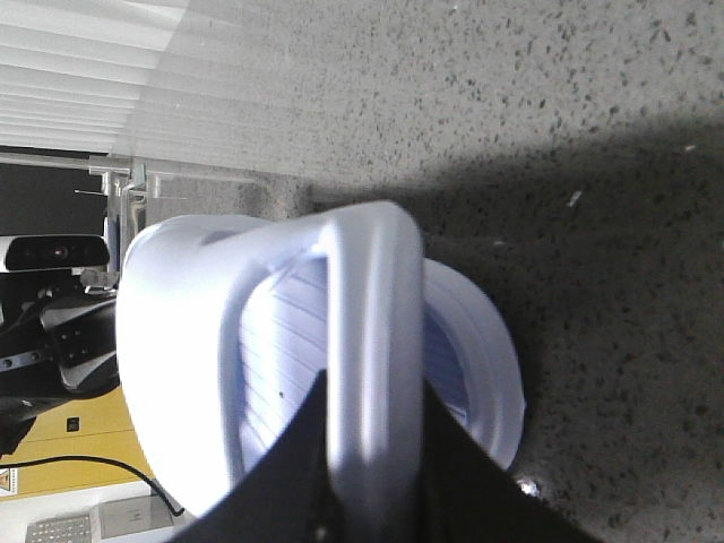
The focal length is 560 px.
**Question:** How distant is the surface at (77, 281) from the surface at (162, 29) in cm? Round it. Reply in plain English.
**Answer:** ~53cm

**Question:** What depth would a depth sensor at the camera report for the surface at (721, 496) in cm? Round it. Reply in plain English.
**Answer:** 12cm.

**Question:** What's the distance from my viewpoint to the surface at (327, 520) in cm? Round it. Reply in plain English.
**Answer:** Around 7cm.

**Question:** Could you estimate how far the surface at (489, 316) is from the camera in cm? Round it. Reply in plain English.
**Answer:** Maybe 17cm.

